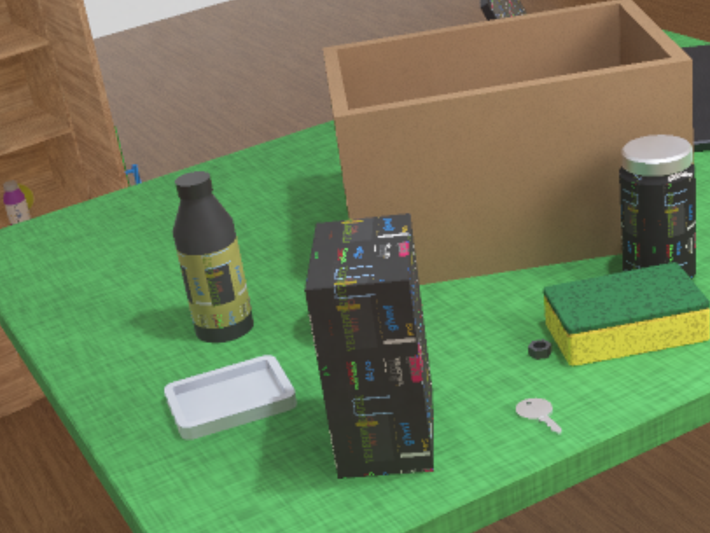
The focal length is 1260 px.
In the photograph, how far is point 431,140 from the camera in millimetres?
1075

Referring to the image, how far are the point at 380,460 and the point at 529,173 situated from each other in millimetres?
330

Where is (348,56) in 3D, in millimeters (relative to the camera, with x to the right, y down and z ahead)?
(-6, -204, 1230)

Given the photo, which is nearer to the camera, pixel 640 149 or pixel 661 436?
pixel 661 436

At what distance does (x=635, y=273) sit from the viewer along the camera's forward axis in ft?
3.372

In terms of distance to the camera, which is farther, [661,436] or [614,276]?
[614,276]

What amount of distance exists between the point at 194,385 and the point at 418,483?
0.233 metres

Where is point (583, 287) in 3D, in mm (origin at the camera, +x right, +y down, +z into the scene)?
(183, 17, 1019)

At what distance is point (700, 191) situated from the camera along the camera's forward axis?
1.227 meters

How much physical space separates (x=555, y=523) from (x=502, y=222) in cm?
122.0

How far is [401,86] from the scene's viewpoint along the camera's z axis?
1247 mm

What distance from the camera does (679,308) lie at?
971 millimetres

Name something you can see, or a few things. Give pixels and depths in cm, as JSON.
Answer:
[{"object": "sponge", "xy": [626, 313], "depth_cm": 97.4}, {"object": "bottle", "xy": [210, 263], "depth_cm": 105.6}, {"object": "key", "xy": [537, 413], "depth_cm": 92.7}, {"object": "tray", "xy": [229, 397], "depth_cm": 100.4}]

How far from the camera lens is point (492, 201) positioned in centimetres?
110.4

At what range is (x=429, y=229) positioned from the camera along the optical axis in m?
1.112

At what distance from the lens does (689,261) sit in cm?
105.7

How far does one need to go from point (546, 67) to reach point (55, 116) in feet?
5.607
